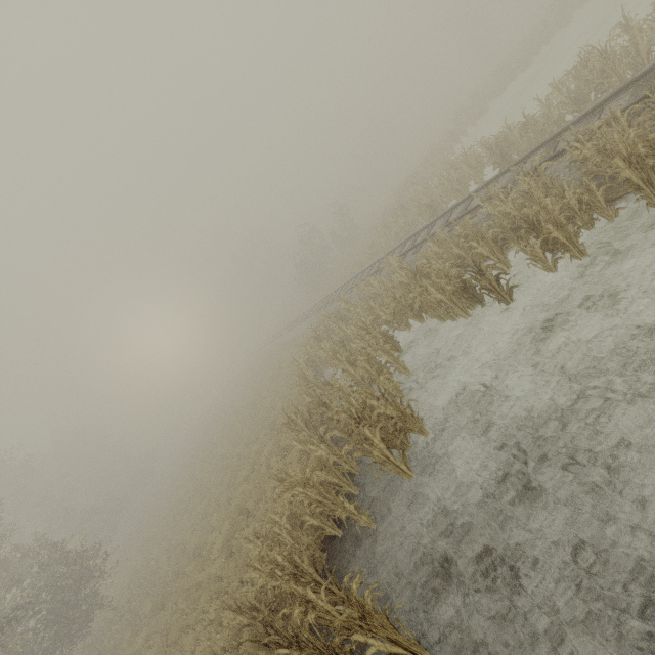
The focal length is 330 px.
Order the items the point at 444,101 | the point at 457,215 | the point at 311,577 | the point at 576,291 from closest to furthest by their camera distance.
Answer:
1. the point at 311,577
2. the point at 576,291
3. the point at 457,215
4. the point at 444,101

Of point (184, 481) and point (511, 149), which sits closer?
point (511, 149)

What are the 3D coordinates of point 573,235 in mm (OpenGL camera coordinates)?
(5255, 1956, -6992)

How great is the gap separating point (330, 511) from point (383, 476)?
160 centimetres

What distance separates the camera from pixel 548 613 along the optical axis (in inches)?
157

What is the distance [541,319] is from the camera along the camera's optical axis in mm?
7363

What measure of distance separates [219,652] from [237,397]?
31.1m

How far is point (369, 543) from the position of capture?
701cm

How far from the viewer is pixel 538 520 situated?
474 cm

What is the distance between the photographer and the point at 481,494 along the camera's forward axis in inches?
225

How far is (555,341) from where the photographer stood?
6.66 metres

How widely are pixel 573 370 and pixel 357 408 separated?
450 centimetres

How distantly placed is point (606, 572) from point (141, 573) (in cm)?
2384

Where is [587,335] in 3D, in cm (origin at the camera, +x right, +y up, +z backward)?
(488, -14, -614)

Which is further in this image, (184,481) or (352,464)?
(184,481)

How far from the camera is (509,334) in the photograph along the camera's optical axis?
7.92m

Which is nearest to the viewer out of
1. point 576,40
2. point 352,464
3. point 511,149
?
point 352,464

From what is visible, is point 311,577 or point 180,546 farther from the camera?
point 180,546

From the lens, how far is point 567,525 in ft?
14.5
